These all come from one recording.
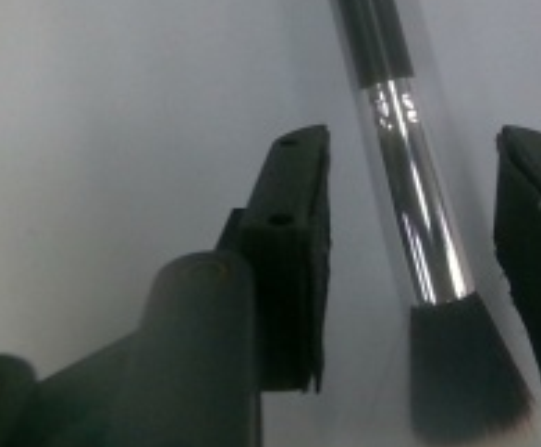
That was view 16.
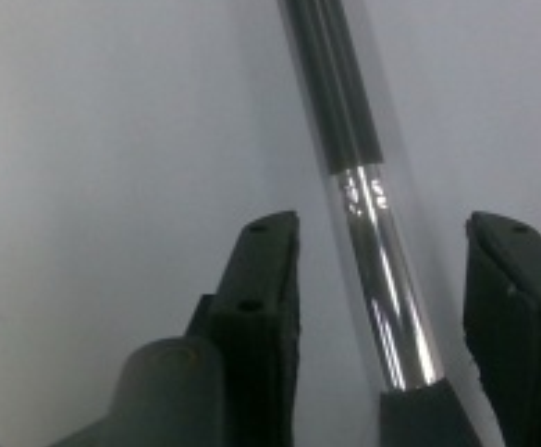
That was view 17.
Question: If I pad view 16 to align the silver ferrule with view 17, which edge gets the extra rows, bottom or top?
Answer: top

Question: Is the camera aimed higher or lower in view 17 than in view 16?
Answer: higher

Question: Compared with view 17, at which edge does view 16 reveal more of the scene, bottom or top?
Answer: bottom

